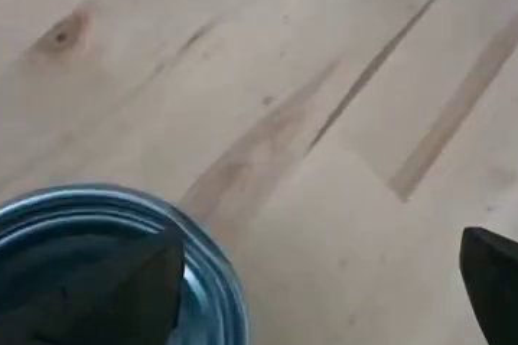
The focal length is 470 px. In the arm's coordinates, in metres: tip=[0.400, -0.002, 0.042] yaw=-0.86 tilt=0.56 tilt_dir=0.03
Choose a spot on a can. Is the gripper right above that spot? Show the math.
Can: pixel (6, 254)
Going straight down, the gripper lands at: (255, 231)
Offset right in the image ≈ -0.071 m
Offset up in the image ≈ -0.003 m
Image right, in the arm's axes = (cos(yaw), sin(yaw)) = (cos(-0.86), sin(-0.86)) = (0.652, -0.758)
Image up, in the arm's axes = (-sin(yaw), cos(yaw)) = (0.758, 0.652)
Move = offset right × image right + offset up × image up = -0.071 × (0.652, -0.758) + (-0.003) × (0.758, 0.652) = (-0.049, 0.052) m
Target = tip + move = (0.400, -0.002) + (-0.049, 0.052) = (0.351, 0.050) m
Length of the move = √((-0.049)² + 0.052²) = 0.071 m
Lined up (within 0.02 m)? 0.071 ≥ 0.02, so no
